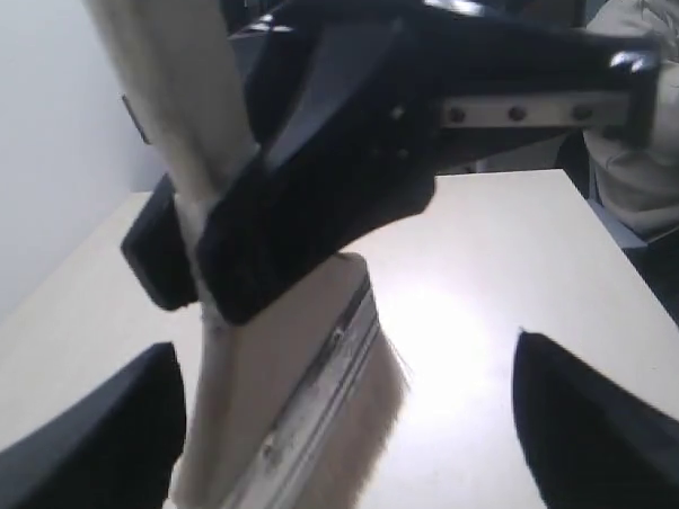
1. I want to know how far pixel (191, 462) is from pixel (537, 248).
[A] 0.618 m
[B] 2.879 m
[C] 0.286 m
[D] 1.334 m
A
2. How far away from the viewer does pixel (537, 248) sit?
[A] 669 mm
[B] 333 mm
A
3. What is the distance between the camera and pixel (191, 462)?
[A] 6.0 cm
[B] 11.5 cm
B
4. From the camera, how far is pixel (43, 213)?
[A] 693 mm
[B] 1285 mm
A
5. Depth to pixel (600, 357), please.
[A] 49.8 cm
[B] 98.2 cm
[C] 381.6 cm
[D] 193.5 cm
A
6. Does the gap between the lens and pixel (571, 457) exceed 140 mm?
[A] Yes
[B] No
B
